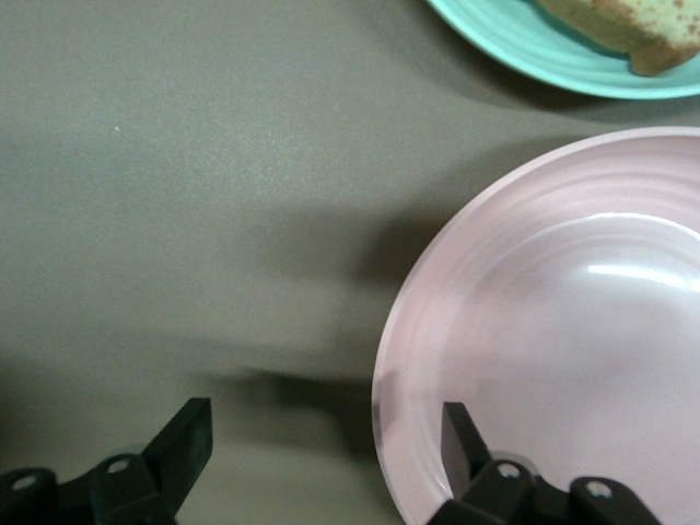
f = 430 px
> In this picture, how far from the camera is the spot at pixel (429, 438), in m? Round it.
0.18 meters
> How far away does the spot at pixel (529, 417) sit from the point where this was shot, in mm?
185 millimeters
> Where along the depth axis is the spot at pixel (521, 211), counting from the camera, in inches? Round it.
7 inches
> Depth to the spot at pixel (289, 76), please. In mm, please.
166 millimeters
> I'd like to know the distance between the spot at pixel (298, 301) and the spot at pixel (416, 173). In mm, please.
72 millimeters
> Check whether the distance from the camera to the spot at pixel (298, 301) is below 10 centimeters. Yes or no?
No
